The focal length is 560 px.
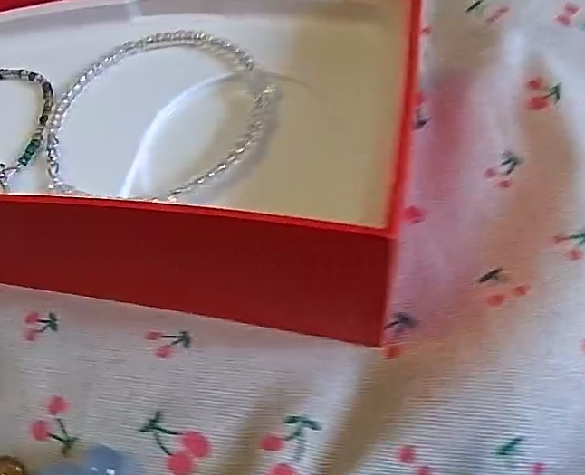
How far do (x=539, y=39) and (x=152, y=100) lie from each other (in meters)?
0.13

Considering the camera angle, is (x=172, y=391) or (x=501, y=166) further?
(x=501, y=166)

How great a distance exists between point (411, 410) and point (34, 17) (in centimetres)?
16.8

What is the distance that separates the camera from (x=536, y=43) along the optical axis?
0.17 m

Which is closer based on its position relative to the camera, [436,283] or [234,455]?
[234,455]

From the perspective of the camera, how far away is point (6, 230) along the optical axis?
0.12 m

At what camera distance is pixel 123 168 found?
136mm

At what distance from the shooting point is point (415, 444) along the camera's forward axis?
0.12 metres

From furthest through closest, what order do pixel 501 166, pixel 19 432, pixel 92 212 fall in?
1. pixel 501 166
2. pixel 19 432
3. pixel 92 212

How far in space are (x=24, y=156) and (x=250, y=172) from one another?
0.06 metres

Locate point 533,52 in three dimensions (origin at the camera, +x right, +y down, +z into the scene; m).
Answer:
(0.083, -0.067, 0.173)

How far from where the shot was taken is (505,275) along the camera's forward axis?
0.14m

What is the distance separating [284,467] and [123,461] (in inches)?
1.59

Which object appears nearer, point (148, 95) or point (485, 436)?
point (485, 436)

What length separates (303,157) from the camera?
130mm

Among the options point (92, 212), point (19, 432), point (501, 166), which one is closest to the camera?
point (92, 212)

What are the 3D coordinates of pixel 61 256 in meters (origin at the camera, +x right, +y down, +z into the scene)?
(-0.057, 0.003, 0.130)

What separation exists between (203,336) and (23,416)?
0.06 metres

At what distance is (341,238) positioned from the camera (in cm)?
9.7

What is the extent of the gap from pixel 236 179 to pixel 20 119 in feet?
0.24

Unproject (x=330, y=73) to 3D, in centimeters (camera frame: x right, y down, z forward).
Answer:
(1.1, -4.3, 14.0)

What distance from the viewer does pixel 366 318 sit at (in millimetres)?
124

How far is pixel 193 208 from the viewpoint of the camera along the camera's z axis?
0.10 meters
